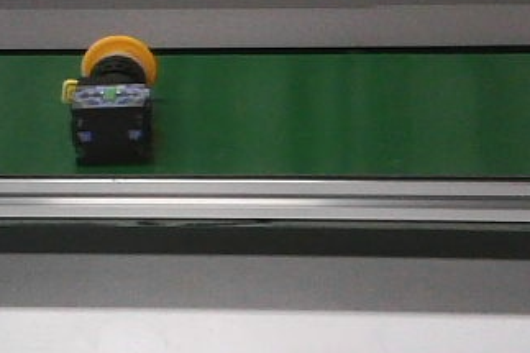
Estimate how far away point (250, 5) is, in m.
0.683
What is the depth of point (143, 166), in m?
0.361
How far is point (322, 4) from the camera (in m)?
0.679
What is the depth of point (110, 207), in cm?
36.8
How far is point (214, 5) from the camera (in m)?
0.685
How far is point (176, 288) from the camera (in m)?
0.393
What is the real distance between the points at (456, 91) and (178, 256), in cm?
17.2
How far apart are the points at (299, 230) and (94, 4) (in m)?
0.336
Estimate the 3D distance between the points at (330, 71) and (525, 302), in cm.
16.4
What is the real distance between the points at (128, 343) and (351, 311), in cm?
10.3
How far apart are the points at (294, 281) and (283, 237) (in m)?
0.040
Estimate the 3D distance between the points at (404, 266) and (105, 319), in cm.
14.9
